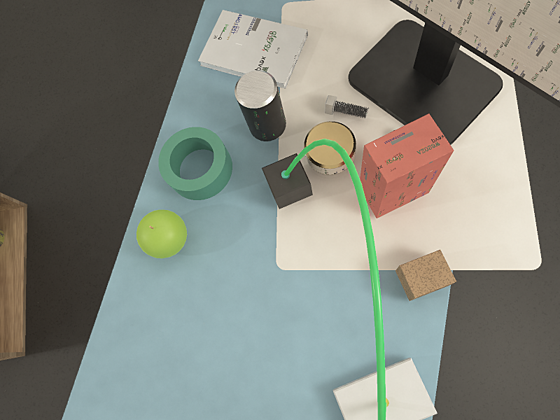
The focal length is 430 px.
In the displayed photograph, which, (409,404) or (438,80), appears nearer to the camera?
(409,404)

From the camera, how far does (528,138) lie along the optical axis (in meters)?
1.41

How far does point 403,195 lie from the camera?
0.64m

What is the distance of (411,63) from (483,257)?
1.157 feet

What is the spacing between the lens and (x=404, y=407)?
0.59 meters

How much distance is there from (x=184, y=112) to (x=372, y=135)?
1.130ft

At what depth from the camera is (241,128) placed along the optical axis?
2.557ft

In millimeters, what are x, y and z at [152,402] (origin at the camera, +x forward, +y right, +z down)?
(663, -195, 293)

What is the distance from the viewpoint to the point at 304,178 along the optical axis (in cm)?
67.2

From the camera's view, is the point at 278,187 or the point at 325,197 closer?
the point at 278,187

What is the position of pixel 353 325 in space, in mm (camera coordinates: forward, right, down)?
(656, 112, 175)

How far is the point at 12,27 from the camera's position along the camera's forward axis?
72.55 inches

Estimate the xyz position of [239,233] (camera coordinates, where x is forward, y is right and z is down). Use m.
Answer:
(0.723, -0.068, 0.039)

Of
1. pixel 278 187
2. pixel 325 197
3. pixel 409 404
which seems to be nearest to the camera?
pixel 409 404

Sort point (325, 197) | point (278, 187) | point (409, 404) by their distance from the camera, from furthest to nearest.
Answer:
point (325, 197), point (278, 187), point (409, 404)

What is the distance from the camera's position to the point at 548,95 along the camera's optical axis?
56.9 centimetres

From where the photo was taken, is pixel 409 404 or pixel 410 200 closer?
pixel 409 404

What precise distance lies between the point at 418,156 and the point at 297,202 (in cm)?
23.6

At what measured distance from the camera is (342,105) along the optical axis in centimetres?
73.9

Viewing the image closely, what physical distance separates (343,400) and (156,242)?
356 mm

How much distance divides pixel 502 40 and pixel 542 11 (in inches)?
2.85

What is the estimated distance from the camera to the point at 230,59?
80.5cm

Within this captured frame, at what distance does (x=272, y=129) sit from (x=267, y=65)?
146 mm
